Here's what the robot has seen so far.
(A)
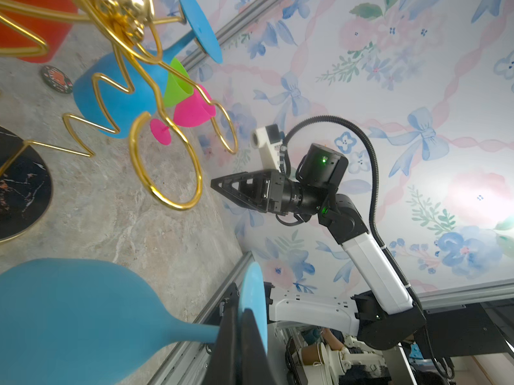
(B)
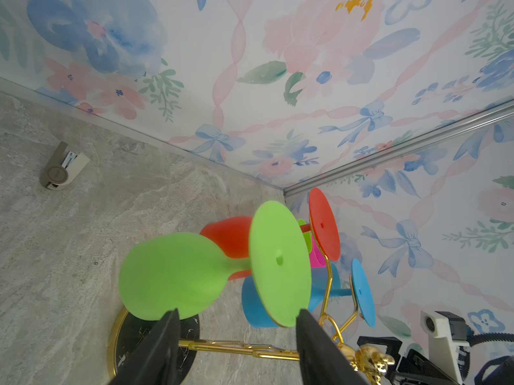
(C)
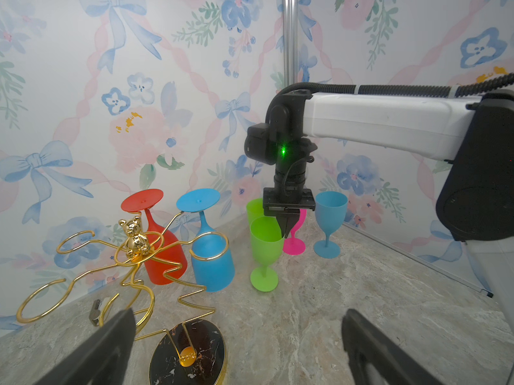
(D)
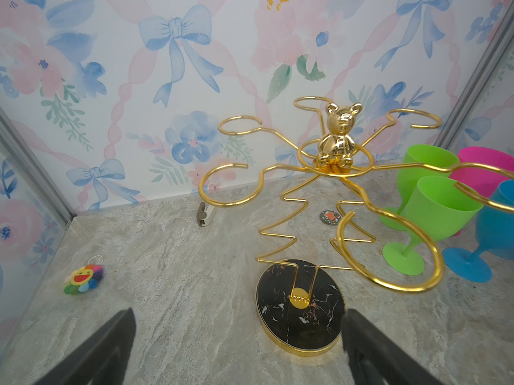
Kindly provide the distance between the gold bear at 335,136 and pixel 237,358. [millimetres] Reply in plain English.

My estimate is 337mm.

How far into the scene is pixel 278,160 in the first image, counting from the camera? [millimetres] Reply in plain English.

Depth: 409mm.

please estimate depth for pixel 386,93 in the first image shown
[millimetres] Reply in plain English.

Close to 683mm.

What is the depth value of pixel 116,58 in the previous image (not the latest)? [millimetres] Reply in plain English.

511mm from the camera.

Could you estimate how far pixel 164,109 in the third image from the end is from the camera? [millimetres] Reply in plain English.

Pixel 164,109 in the third image from the end sits about 417mm away.

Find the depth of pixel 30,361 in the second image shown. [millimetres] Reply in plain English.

221mm.

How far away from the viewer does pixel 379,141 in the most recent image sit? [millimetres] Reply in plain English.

734mm.

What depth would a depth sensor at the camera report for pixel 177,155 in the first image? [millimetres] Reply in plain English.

Approximately 632mm.

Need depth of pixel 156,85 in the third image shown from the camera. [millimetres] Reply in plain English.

Pixel 156,85 in the third image shown sits about 581mm away.

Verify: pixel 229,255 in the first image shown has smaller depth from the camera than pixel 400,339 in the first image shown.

Nope

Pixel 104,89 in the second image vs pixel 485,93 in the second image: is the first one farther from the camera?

Nope

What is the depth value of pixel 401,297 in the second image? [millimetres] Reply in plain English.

Looks like 722mm.

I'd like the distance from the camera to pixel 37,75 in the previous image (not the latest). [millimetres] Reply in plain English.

It's 433mm away.

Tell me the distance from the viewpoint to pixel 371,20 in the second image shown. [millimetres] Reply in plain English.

About 359mm from the camera.

